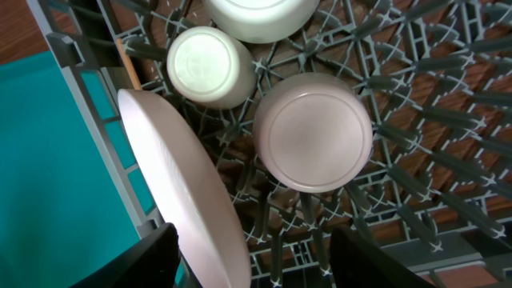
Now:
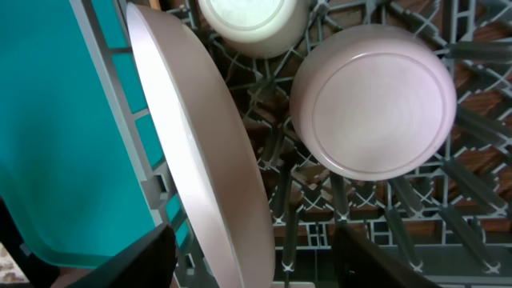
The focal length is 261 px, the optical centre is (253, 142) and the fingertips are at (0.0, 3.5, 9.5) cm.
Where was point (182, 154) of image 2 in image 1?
[170, 196]
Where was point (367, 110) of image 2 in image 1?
[309, 137]
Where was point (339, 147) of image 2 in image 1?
[296, 169]
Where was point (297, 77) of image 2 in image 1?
[255, 120]
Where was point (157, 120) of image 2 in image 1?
[145, 171]
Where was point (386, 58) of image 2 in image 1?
[312, 98]
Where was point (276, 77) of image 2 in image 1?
[241, 121]
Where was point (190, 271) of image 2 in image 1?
out of view
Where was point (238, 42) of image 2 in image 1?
[203, 102]
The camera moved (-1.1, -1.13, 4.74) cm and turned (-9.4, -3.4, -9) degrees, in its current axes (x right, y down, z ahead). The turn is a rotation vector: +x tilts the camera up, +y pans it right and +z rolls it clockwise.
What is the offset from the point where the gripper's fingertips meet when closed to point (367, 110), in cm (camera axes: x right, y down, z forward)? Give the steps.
Same point in image 1: (309, 137)
Lens distortion: small
Without the rotation = (309, 137) rotated by (9.4, 3.4, 9) degrees = (330, 104)
Shift in x = 330 − 367 = -37 px
Pixels from centre = 330 − 253 = 77 px
Depth = (focal length × move right − pixels from centre × move ahead) ÷ shift = (261 × (-1.1) − 77 × 4.74) ÷ (-37) = (-287.1 − 364.98) ÷ (-37) = -652.08 ÷ (-37) = 17.6 cm
Right of the camera = (x − centre x) × depth ÷ focal length = (367 − 253) × 17.6 ÷ 261 = 7.7 cm
Down from the camera = (y − centre y) × depth ÷ focal length = (110 − 142) × 17.6 ÷ 261 = -2.2 cm
From the fingertips = (right, down, depth) − fingertips = (7.7, -2.2, 17.6) − (0.0, 3.5, 9.5) = (7.7, -5.7, 8.1) cm
Between the fingers? no
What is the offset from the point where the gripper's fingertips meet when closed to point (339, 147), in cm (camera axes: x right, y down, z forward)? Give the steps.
Same point in image 1: (296, 169)
Lens distortion: small
Without the rotation = (296, 169) rotated by (9.4, 3.4, 9) degrees = (310, 134)
Shift in x = 310 − 339 = -29 px
Pixels from centre = 310 − 253 = 57 px
Depth = (focal length × move right − pixels from centre × move ahead) ÷ shift = (261 × (-1.1) − 57 × 4.74) ÷ (-29) = (-287.1 − 270.18) ÷ (-29) = -557.28 ÷ (-29) = 19.2 cm
Right of the camera = (x − centre x) × depth ÷ focal length = (339 − 253) × 19.2 ÷ 261 = 6.3 cm
Down from the camera = (y − centre y) × depth ÷ focal length = (147 − 142) × 19.2 ÷ 261 = 0.4 cm
From the fingertips = (right, down, depth) − fingertips = (6.3, 0.4, 19.2) − (0.0, 3.5, 9.5) = (6.3, -3.1, 9.7) cm
Between the fingers? no
